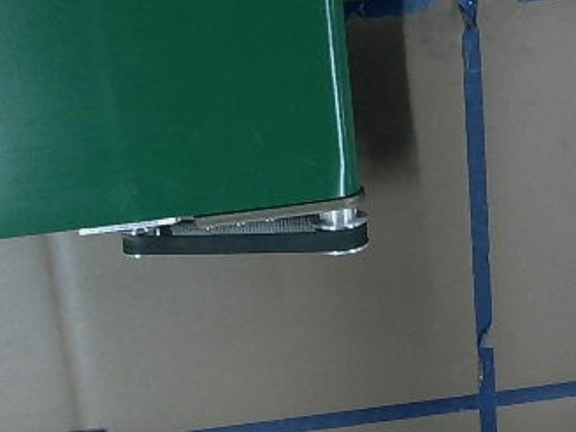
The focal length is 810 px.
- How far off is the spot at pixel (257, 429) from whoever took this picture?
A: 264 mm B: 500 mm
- B: 500 mm
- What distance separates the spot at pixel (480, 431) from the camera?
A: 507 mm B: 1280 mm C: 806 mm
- A: 507 mm
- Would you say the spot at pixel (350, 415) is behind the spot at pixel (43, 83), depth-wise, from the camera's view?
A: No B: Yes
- B: Yes
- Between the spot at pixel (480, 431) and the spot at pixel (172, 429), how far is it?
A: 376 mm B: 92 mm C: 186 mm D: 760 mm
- C: 186 mm
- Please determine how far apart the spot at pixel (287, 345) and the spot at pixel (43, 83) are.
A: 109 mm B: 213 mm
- B: 213 mm
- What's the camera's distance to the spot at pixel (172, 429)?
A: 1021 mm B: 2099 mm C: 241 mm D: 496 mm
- D: 496 mm
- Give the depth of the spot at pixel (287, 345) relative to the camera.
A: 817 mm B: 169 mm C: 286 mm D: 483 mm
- D: 483 mm
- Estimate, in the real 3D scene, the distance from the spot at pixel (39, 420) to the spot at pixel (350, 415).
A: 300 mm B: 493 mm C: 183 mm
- C: 183 mm
